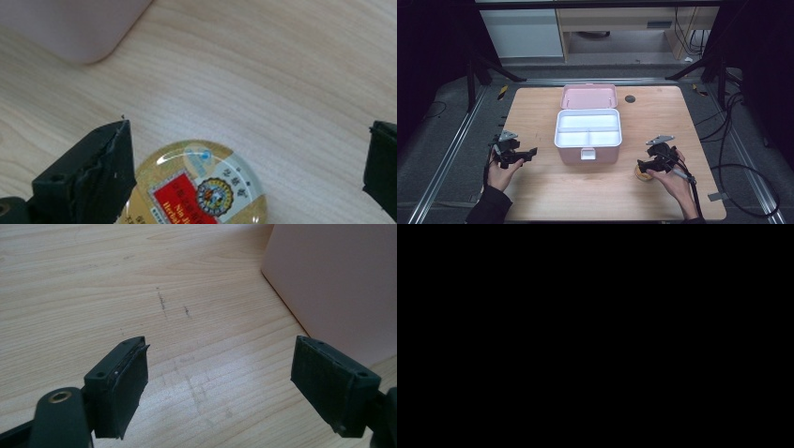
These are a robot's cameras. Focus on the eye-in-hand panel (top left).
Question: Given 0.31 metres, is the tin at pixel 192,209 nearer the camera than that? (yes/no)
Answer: yes

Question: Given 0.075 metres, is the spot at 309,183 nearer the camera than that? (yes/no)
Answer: no

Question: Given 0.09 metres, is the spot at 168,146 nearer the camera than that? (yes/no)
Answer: no

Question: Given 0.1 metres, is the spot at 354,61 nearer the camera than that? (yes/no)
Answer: no

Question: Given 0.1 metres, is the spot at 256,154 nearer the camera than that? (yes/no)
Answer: no

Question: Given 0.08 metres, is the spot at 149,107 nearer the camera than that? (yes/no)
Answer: no

